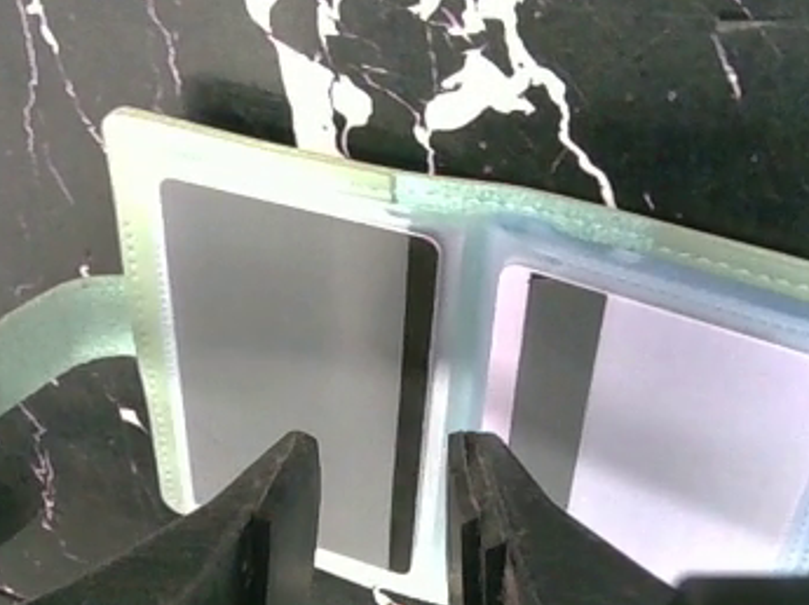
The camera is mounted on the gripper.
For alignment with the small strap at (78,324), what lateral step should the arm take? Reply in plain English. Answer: Something like 6.3 centimeters to the left.
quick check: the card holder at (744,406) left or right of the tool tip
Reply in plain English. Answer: Hmm, right.
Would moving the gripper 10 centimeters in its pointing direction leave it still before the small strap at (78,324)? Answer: no
